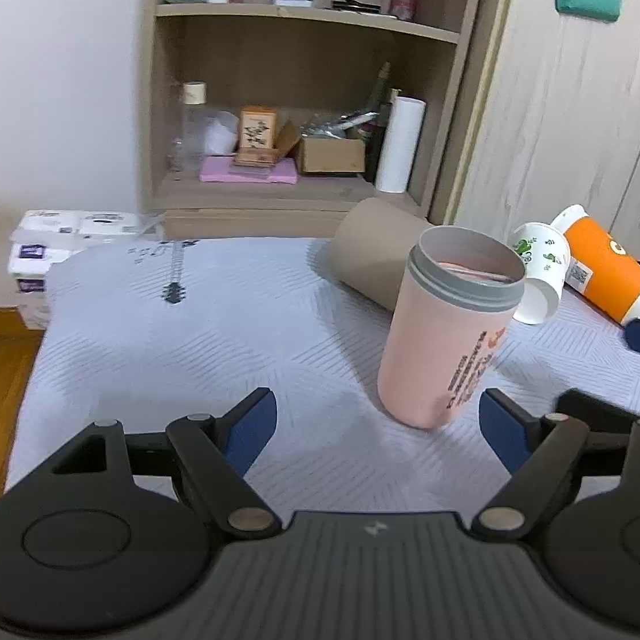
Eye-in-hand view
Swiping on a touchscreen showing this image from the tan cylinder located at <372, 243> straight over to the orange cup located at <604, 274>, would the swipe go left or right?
right
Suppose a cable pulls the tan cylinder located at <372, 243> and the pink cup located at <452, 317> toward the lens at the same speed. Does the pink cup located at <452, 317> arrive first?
yes
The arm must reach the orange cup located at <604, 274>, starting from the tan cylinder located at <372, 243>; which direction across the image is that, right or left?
right
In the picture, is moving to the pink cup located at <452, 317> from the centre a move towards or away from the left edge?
away from
